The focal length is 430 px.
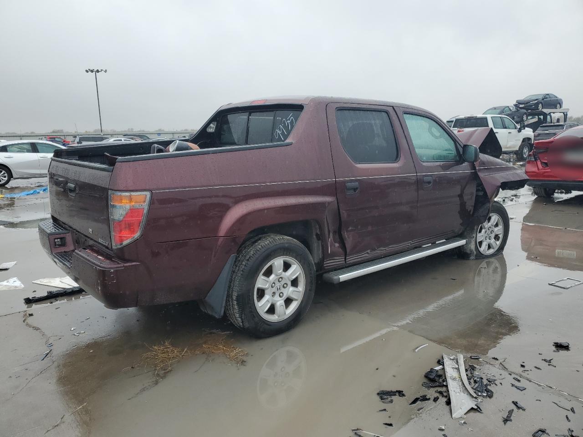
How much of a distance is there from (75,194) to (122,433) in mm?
1730

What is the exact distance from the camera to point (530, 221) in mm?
7668

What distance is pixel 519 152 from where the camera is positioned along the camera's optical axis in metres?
18.1

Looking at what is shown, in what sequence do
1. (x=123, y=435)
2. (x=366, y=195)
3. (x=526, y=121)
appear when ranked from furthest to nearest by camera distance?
1. (x=526, y=121)
2. (x=366, y=195)
3. (x=123, y=435)

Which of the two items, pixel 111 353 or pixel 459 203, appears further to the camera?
pixel 459 203

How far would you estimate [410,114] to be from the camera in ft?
14.5

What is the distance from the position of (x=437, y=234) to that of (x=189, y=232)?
289cm

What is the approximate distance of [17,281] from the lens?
4680mm

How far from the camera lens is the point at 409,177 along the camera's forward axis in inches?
162

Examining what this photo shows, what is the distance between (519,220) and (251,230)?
6.42 meters

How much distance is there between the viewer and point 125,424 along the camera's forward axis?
7.83ft

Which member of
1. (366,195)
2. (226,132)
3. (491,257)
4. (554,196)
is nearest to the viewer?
(366,195)

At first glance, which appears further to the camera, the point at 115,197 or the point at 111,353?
the point at 111,353

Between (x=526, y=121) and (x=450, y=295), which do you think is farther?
(x=526, y=121)

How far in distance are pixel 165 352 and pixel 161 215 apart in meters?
1.08

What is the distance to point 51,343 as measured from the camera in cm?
334

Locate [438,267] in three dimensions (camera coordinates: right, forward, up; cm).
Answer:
(176, 514, -58)

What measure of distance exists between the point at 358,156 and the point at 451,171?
1.39 metres

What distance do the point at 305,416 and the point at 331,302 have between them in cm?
172

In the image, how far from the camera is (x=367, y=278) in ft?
15.6

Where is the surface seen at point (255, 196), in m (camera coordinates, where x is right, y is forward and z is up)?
(-0.26, 3.09, 0.16)

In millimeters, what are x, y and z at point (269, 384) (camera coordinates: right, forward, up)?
(-138, 2744, -1059)

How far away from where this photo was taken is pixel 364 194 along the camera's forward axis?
3.73 m
